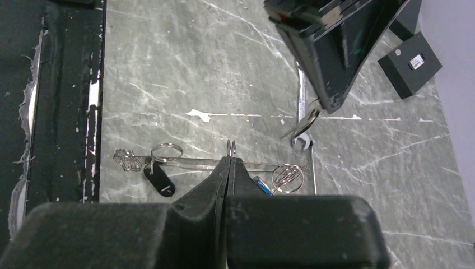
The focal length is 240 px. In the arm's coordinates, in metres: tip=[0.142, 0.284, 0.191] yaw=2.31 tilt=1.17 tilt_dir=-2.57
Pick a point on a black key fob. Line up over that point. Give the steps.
Black key fob: pixel (155, 175)
Where the gripper would land: (186, 183)
Gap right in the picture ≈ -0.038 m
Gap up in the picture ≈ 0.009 m
Picture right, in the arm's axes = (cos(yaw), sin(yaw)) = (cos(2.31), sin(2.31)) = (-0.674, 0.739)
Picture up, in the arm's axes = (-sin(yaw), cos(yaw)) = (-0.739, -0.674)
Move = gap right × picture right + gap up × picture up = -0.038 × (-0.674, 0.739) + 0.009 × (-0.739, -0.674) = (0.019, -0.034) m
New position = tip + move = (0.142, 0.284) + (0.019, -0.034) = (0.161, 0.250) m
Length of the move = √(0.019² + (-0.034)²) = 0.039 m
Lined up to begin with (within 0.02 m)? 0.039 ≥ 0.02, so no
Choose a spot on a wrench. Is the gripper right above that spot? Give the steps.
Wrench: pixel (307, 140)
Where the gripper would land: (186, 183)
Gap right in the picture ≈ 0.189 m
Gap up in the picture ≈ 0.072 m
Picture right, in the arm's axes = (cos(yaw), sin(yaw)) = (cos(2.31), sin(2.31)) = (-0.674, 0.739)
Picture up, in the arm's axes = (-sin(yaw), cos(yaw)) = (-0.739, -0.674)
Move = gap right × picture right + gap up × picture up = 0.189 × (-0.674, 0.739) + 0.072 × (-0.739, -0.674) = (-0.181, 0.091) m
New position = tip + move = (0.142, 0.284) + (-0.181, 0.091) = (-0.039, 0.375) m
Length of the move = √((-0.181)² + 0.091²) = 0.203 m
Lined up (within 0.02 m)? 0.203 ≥ 0.02, so no
